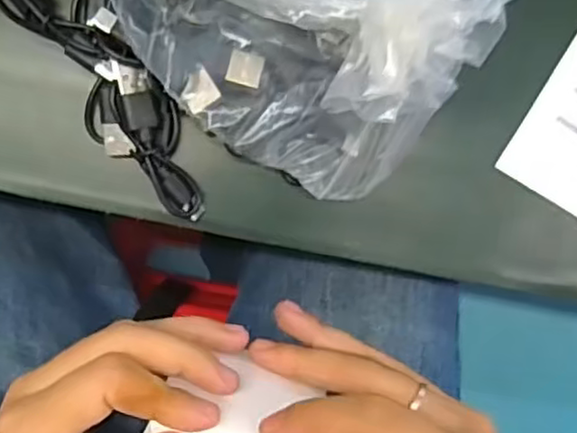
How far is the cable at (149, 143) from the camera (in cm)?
25.6
